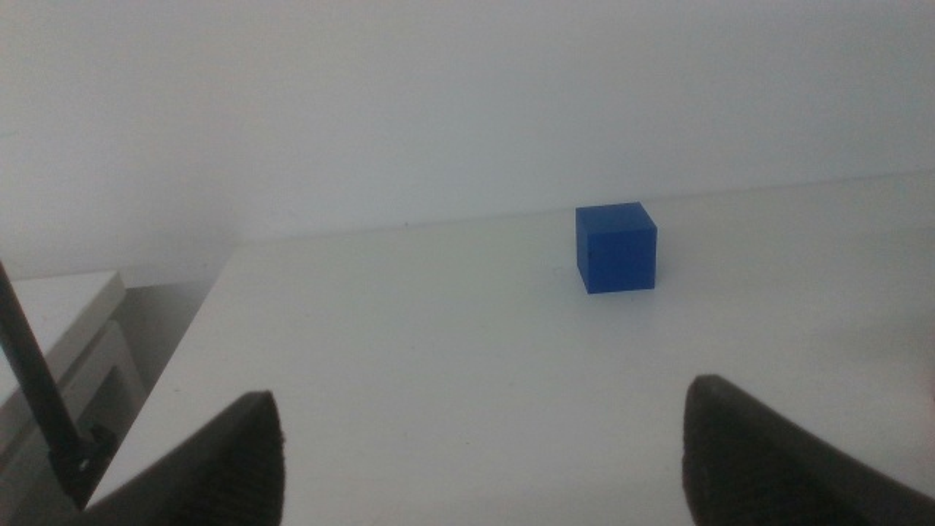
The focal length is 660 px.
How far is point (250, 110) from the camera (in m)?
0.583
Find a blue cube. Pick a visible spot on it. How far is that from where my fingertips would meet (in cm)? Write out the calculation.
Where the fingertips would meet: pixel (495, 425), depth ≈ 11.9 cm
Blue cube: pixel (615, 227), depth ≈ 48.1 cm
Ahead = object depth - fingertip depth = 48.1 - 11.9 = 36.2 cm
Right of the fingertips ≈ 9.9 cm
Down from the fingertips ≈ -5.7 cm
Straight-line distance = √(ahead² + right² + down²) = √(36.2² + 9.9² + (-5.7)²) = 38.0 cm
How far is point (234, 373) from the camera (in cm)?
44.7
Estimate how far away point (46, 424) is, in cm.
44.3
